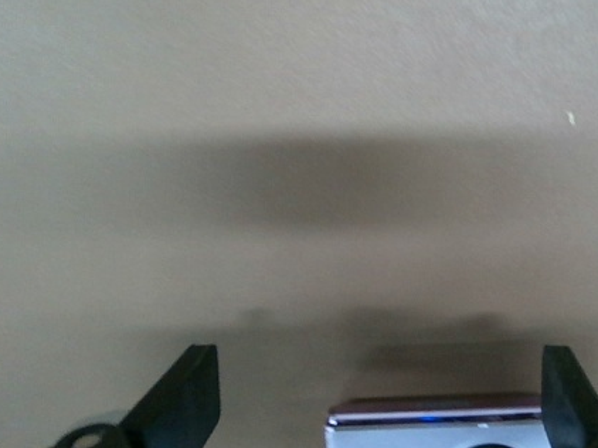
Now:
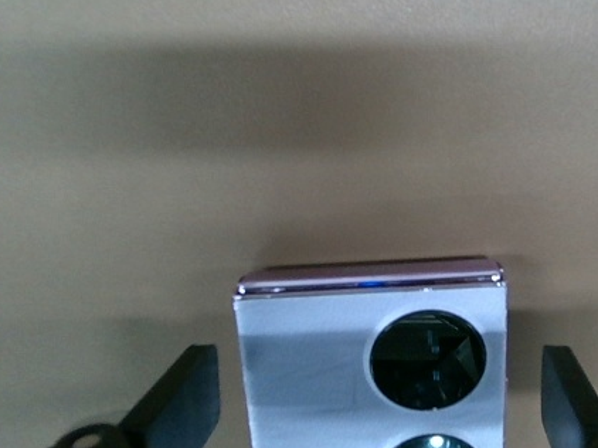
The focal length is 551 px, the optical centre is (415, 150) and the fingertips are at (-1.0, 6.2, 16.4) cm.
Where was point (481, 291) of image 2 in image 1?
[533, 427]
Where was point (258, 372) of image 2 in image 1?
out of view
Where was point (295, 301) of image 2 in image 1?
[377, 433]
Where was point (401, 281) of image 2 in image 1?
[465, 416]
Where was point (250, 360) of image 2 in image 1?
out of view
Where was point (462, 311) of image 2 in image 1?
[519, 445]
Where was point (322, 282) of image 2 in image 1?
[399, 416]
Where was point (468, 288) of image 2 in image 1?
[521, 425]
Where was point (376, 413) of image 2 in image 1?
out of view
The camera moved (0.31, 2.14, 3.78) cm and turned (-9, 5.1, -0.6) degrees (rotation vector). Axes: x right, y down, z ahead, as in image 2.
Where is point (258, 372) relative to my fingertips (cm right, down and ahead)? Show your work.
Match in image 1: out of view, so can't triangulate
Depth: about 14.8 cm
Right of the camera = (x - centre x) * depth / focal length = (258 - 415) * 14.8 / 551 = -4.2 cm
Down from the camera = (y - centre y) * depth / focal length = (372 - 150) * 14.8 / 551 = 6.0 cm
From the fingertips = (right, down, depth) - fingertips = (-4.2, 6.0, 14.8) - (-1.0, 6.2, 16.4) = (-3.2, -0.2, -1.6) cm
Is that point where the fingertips would close? maybe
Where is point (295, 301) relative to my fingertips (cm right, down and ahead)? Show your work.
Match in image 1: (377, 433)
Lens distortion: small
Without the rotation = (377, 433) rotated by (9, -5.1, 0.6) degrees = (329, 333)
Disparity in x = 329 - 295 = 34 px
Pixels from centre = 329 - 415 = -86 px
Depth = (focal length * move right - pixels from centre * move ahead) / disparity = (551 * 0.31 - (-86) * 3.78) / 34 = (170.81 - (-325.08)) / 34 = 495.89 / 34 = 14.6 cm
Right of the camera = (x - centre x) * depth / focal length = (295 - 415) * 14.6 / 551 = -3.2 cm
Down from the camera = (y - centre y) * depth / focal length = (301 - 150) * 14.6 / 551 = 4.0 cm
From the fingertips = (right, down, depth) - fingertips = (-3.2, 4.0, 14.6) - (-1.0, 6.2, 16.4) = (-2.2, -2.2, -1.8) cm
Is that point where the fingertips would close? no
